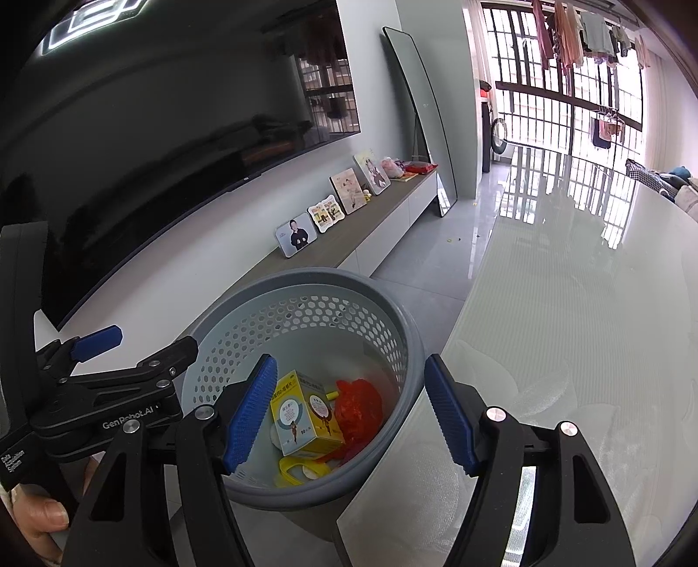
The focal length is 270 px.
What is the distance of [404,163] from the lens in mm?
1542

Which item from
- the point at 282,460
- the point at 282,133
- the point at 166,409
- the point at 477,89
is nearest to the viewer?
the point at 166,409

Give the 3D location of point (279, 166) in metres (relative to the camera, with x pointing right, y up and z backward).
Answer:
(-0.273, 0.503, -0.921)

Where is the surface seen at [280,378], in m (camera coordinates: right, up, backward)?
(-0.103, -0.119, -0.371)

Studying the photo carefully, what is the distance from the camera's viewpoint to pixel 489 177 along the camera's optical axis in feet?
7.96

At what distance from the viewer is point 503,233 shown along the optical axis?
272 mm

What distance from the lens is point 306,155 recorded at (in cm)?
100.9

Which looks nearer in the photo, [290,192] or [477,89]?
[290,192]

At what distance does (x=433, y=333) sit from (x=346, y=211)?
65.4cm

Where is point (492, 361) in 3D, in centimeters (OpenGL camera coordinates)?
(9.6, -4.4, -16.0)

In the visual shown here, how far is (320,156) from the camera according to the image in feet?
3.54

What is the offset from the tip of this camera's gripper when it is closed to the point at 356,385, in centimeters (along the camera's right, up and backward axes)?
(0.7, -8.5, -22.4)

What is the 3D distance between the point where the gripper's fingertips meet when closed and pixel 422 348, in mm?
91

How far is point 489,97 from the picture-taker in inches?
84.37

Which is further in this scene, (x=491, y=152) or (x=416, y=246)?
(x=491, y=152)

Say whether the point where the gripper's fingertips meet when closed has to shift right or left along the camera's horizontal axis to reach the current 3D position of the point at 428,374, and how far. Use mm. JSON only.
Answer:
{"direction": "right", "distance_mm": 33}

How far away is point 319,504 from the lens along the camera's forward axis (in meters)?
0.13

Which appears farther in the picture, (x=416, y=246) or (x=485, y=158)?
(x=485, y=158)

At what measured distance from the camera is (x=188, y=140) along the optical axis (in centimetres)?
54.3

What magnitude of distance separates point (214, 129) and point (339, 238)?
0.61m

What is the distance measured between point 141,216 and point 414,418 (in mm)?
734

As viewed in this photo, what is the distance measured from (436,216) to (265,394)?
1.99 m

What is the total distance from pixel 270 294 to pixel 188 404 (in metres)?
0.17

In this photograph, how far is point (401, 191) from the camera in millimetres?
1309

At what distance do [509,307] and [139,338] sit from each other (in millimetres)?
898

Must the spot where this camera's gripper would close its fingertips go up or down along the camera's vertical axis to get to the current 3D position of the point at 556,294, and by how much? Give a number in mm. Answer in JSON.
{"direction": "up", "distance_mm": 39}

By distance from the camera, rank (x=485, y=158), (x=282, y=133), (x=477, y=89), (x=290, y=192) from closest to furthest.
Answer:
(x=282, y=133)
(x=290, y=192)
(x=477, y=89)
(x=485, y=158)
